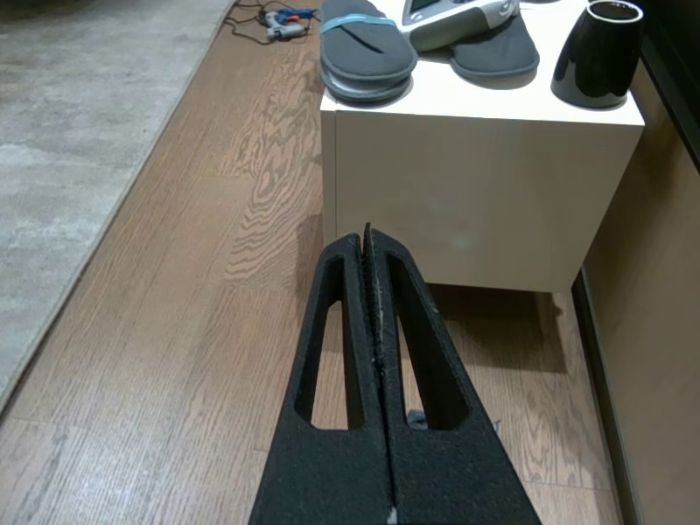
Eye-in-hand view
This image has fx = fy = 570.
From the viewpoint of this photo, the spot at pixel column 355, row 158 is 72.3 cm away.
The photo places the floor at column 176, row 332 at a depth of 92.6 cm.
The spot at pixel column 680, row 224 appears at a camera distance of 67.5 cm.
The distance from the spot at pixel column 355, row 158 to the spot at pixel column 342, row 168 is 2.3 cm.
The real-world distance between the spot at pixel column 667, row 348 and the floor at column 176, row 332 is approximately 71.0 cm.
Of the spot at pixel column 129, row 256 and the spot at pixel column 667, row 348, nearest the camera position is the spot at pixel column 667, row 348.
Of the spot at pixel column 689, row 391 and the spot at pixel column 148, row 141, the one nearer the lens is the spot at pixel column 689, row 391.
